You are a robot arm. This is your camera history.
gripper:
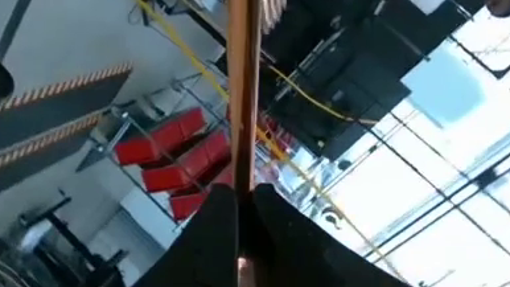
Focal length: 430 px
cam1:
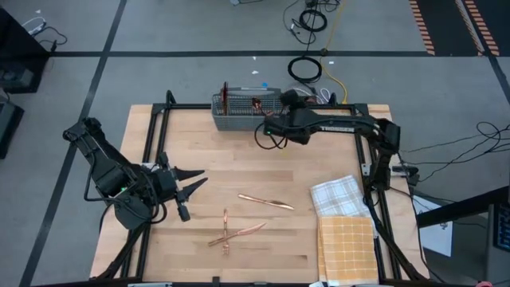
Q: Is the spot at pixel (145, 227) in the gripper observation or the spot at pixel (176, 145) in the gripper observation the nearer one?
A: spot at pixel (176, 145) in the gripper observation
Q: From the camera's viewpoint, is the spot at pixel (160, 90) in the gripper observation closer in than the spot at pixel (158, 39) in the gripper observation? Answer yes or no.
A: No.
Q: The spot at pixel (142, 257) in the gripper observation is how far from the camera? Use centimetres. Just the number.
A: 516
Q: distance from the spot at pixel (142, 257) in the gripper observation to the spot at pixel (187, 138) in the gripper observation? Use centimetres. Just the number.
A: 210
